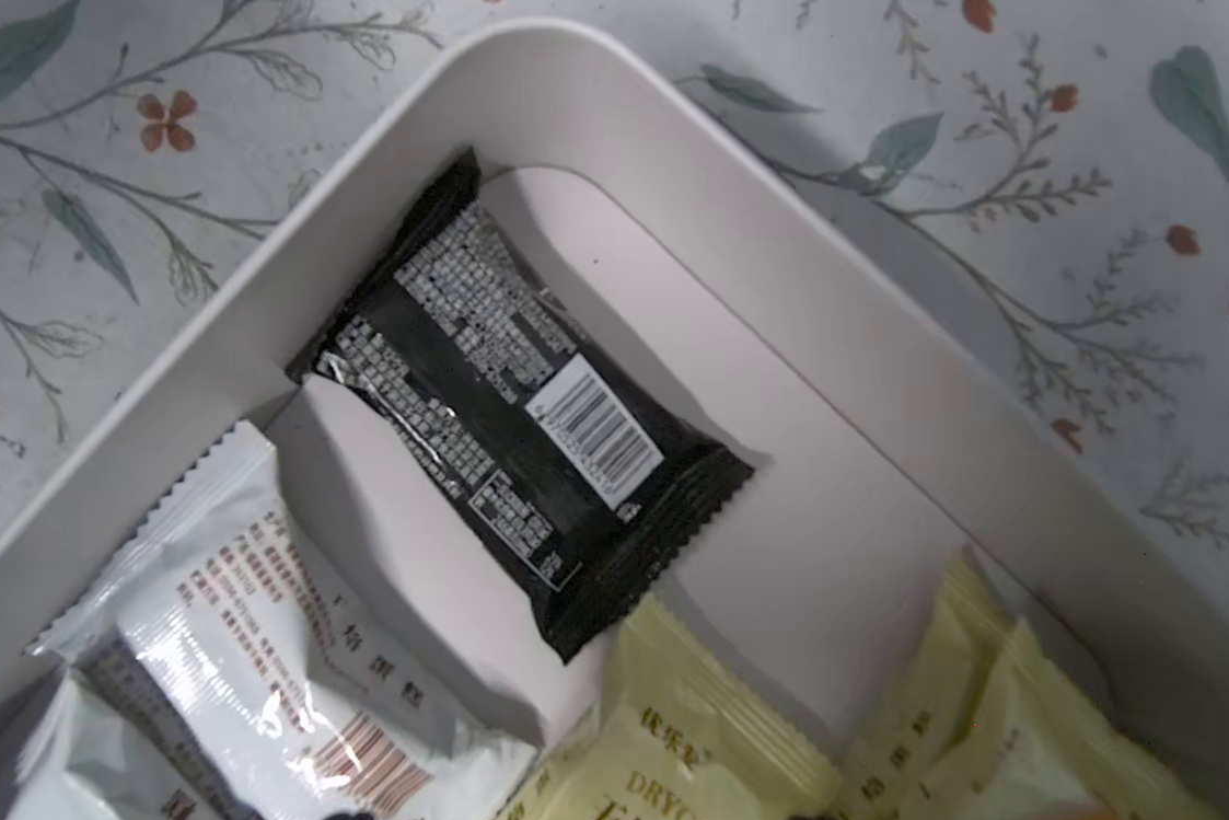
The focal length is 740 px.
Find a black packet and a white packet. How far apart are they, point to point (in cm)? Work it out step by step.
Black packet: pixel (572, 471), depth ≈ 14.6 cm
White packet: pixel (310, 704), depth ≈ 13.2 cm
Offset across the image ≈ 6.0 cm
Depth offset = 14.6 - 13.2 = 1.4 cm
Distance = √(offset across the image² + depth offset²) = √(6.0² + 1.4²) = 6.2 cm
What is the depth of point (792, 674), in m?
0.161
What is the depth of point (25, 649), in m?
0.125
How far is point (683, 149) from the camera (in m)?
0.121
